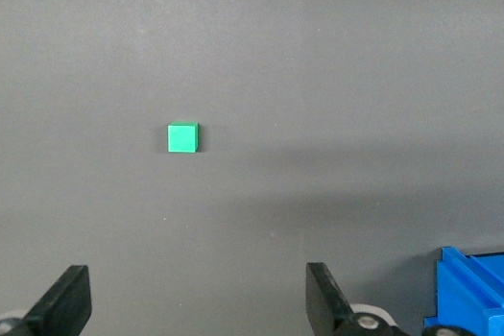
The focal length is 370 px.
Relative to the gripper, is the green cube on the left? Answer: yes
How far in front of the end effector tip, along its axis, is the green cube, in mm? No need to be exact. Answer: 324
